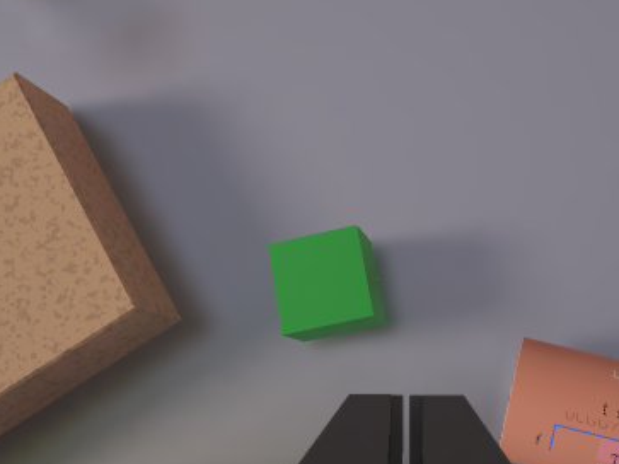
- Can you measure the spot at 541,157 to the block @ 326,284?
- 7.8 centimeters.
- what is distance between the spot at 185,87 and the spot at 377,249
- 8.6 centimeters.
- Find the distance between the block @ 326,284 and the camera.
- 24.4 centimeters.
- how far away is the spot at 185,87 from the camera in this shot
- 29.4 centimeters.
